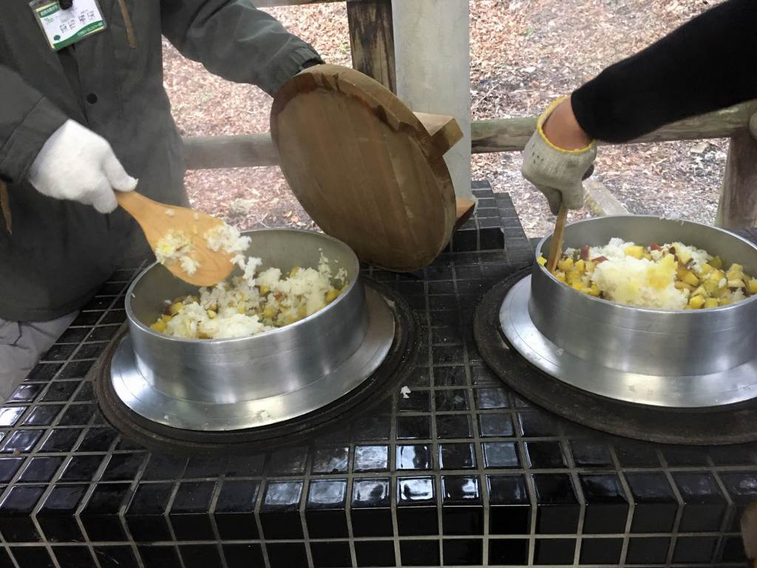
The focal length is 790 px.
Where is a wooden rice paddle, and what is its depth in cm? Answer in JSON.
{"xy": [185, 225], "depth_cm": 110.6}
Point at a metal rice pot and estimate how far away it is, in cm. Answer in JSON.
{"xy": [259, 351], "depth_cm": 100.5}
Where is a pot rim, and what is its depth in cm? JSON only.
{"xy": [256, 336], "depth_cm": 99.3}
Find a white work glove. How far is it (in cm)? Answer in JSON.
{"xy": [557, 166], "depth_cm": 105.2}
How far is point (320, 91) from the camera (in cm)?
109.9
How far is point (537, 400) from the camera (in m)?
1.010
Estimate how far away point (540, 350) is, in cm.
109.0
